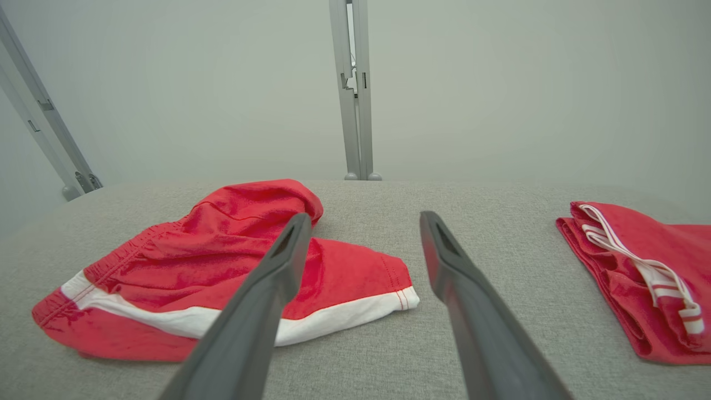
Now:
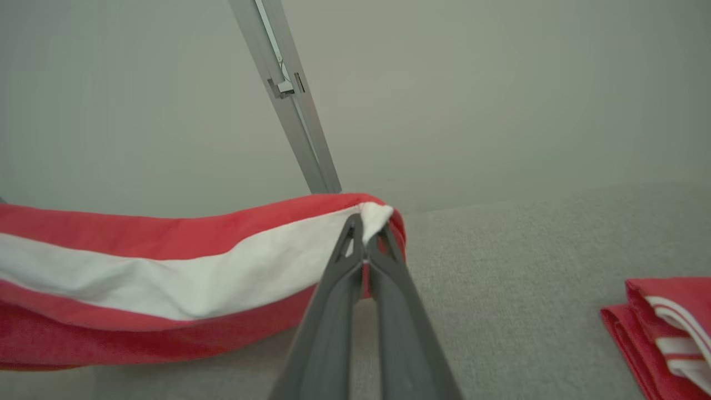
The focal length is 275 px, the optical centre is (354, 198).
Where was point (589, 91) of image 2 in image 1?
[574, 127]
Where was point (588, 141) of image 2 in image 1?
[569, 166]
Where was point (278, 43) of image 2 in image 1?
[356, 49]
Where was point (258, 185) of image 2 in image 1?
[305, 156]
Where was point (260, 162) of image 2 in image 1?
[314, 137]
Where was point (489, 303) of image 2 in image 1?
[492, 215]
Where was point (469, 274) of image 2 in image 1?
[481, 203]
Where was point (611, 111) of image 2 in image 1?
[589, 145]
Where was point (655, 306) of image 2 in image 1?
[583, 208]
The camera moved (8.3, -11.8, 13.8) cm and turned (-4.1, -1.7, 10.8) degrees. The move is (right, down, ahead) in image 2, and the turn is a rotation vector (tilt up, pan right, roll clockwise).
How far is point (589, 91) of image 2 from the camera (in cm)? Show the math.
In image 1: (574, 127)
Lens distortion: too large to triangulate
Depth: about 44.5 cm
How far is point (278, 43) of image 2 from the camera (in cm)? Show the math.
In image 1: (356, 49)
Lens distortion: small
With the camera's turn undone = (356, 49) rotated by (4.1, 1.7, -10.8) degrees = (333, 24)
Disparity in x = 333 - 278 = 55 px
Pixels from centre = 333 - 354 = -21 px
Depth = (focal length * move right - pixels from centre * move ahead) / disparity = (275 * 8.3 - (-21) * 13.8) / 55 = (2282.5 - (-289.8)) / 55 = 2572.3 / 55 = 46.8 cm
